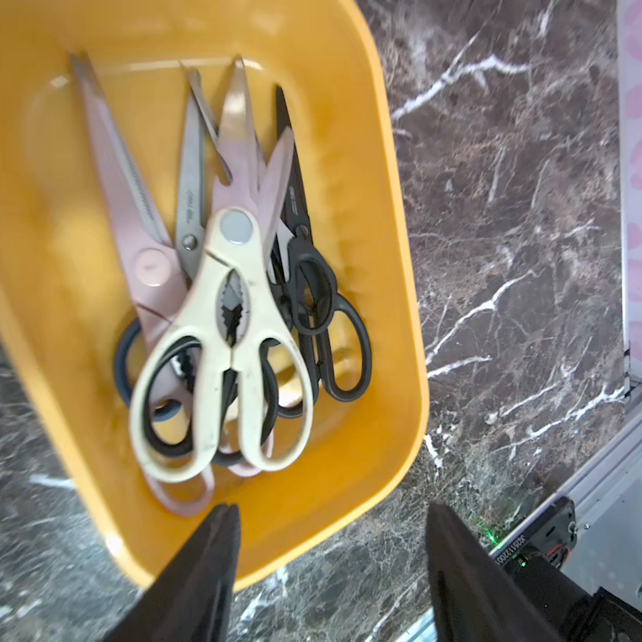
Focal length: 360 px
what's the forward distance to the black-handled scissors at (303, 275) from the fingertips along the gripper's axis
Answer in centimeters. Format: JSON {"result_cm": 13.2}
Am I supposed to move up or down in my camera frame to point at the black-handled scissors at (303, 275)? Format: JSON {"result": "up"}
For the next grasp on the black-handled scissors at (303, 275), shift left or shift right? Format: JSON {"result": "left"}
